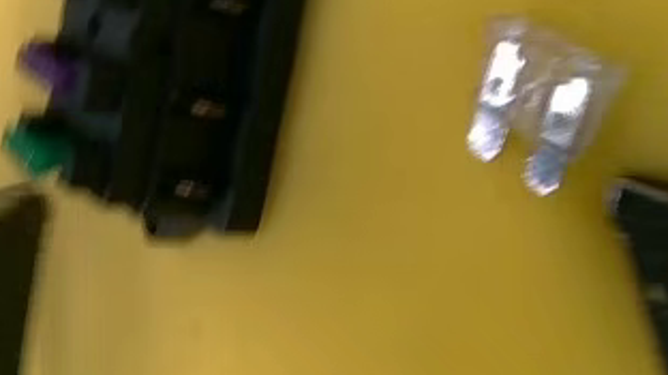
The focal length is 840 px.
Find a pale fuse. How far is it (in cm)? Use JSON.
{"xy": [536, 110], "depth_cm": 10.4}
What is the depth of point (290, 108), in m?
0.152
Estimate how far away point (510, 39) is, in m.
0.108
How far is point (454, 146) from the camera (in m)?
0.117
